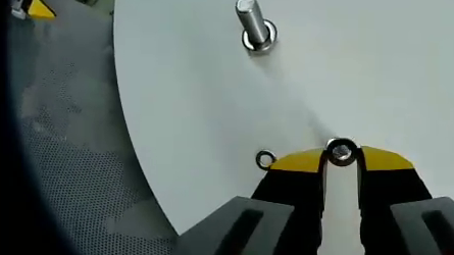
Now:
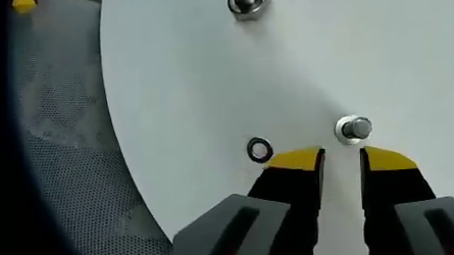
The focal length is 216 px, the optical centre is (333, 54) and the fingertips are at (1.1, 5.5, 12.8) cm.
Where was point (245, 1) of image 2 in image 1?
[257, 40]
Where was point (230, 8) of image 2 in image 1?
[243, 43]
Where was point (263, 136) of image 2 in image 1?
[269, 150]
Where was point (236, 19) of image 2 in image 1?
[248, 54]
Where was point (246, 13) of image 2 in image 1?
[257, 50]
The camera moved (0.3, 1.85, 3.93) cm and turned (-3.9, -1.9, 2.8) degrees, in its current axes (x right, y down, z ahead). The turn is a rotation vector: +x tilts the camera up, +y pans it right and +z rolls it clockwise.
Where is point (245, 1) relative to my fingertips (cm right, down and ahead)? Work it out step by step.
In image 1: (257, 40)
Lens distortion: too large to triangulate
Depth by eye ≈ 15.3 cm
Right of the camera ≈ -6.8 cm
Down from the camera ≈ -4.1 cm
From the fingertips = (right, down, depth) − fingertips = (-6.8, -4.1, 15.3) − (1.1, 5.5, 12.8) = (-7.9, -9.6, 2.5) cm
Between the fingers? no
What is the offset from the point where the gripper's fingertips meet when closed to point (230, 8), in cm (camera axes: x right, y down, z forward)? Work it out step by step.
In image 1: (243, 43)
Lens distortion: too large to triangulate
Depth by eye ≈ 15.7 cm
Right of the camera ≈ -8.4 cm
Down from the camera ≈ -3.7 cm
From the fingertips = (right, down, depth) − fingertips = (-8.4, -3.7, 15.7) − (1.1, 5.5, 12.8) = (-9.5, -9.2, 2.9) cm
Between the fingers? no
